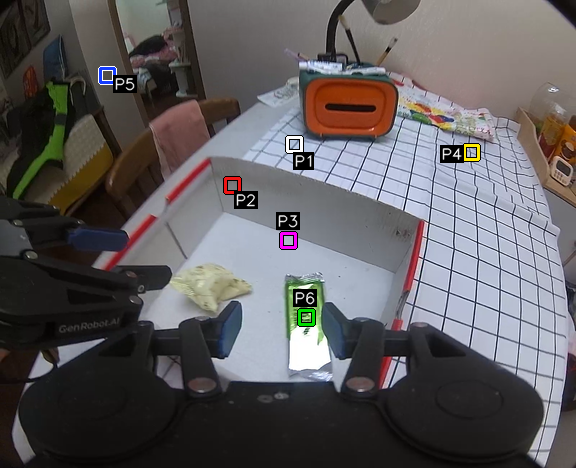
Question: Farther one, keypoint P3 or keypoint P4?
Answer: keypoint P4

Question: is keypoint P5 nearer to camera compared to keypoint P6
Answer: No.

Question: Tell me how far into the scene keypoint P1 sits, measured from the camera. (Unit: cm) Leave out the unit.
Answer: 51.7

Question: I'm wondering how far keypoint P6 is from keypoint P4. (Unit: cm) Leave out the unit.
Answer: 55.9

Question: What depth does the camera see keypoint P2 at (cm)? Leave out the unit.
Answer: 35.8

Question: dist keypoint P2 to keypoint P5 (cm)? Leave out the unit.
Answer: 185.7

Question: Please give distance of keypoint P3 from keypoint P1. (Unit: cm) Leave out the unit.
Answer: 24.5

